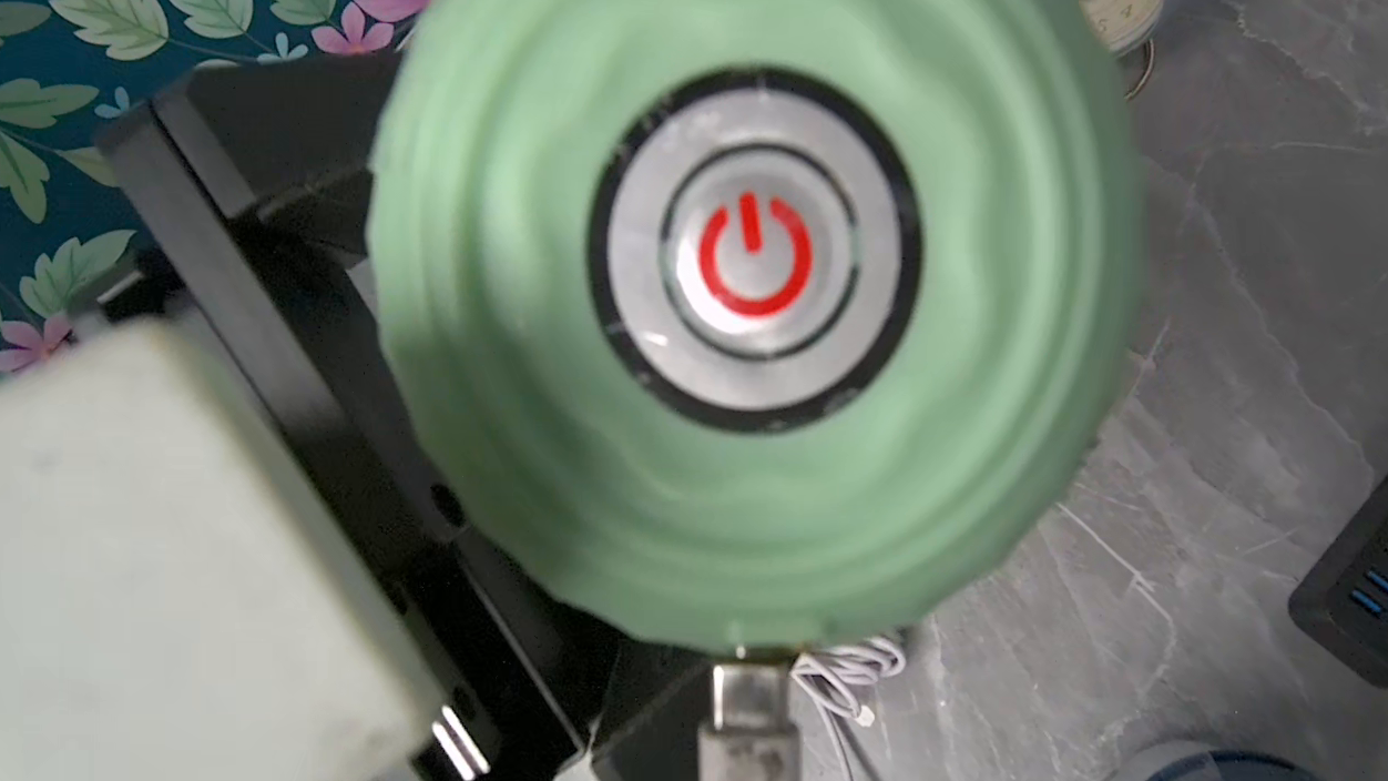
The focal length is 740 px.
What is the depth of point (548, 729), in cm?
12.9
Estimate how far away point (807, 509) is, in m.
0.07
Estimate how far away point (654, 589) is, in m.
0.08
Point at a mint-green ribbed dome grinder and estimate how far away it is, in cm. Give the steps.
Location: (759, 204)
Opposite edges: (375, 266), (1136, 194)
Size in the image = √((1136 − 375)² + (266 − 194)²) = 764 px
True size ≈ 7.4 cm
Distance from the camera = focal length × true size / size in the image = 740 × 7.4 / 764 = 7.2 cm
